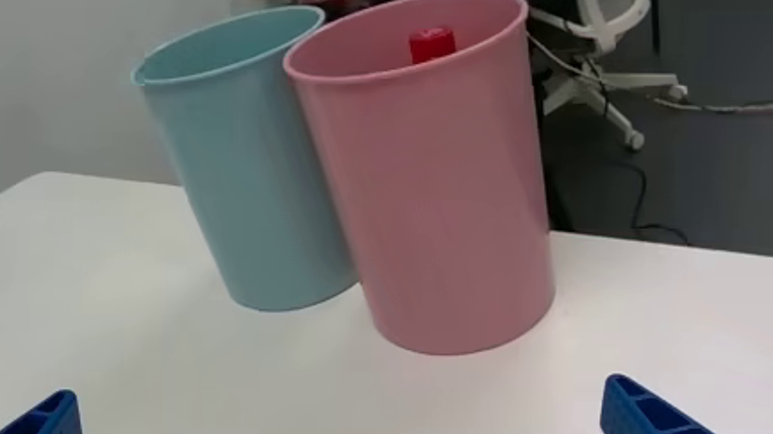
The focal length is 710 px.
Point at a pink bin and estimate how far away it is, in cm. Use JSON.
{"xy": [441, 202], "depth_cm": 44.4}
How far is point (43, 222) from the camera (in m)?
0.921
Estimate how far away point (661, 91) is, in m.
2.569
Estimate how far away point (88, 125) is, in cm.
175.0
